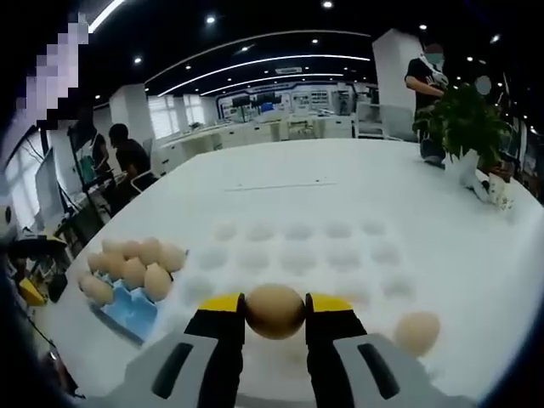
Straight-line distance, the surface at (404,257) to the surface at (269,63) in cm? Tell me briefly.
Close to 636.1 cm.
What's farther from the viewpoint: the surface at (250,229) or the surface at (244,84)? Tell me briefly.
That would be the surface at (244,84).
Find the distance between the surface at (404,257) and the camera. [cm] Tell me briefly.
Approximately 19.4 cm.
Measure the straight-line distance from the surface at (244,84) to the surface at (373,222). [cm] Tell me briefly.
approx 693.4 cm
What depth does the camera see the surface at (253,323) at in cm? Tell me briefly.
It's about 9.0 cm away.
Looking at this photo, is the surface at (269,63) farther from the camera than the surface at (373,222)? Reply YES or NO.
YES.
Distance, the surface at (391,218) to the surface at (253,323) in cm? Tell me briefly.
Roughly 29.3 cm in a straight line.
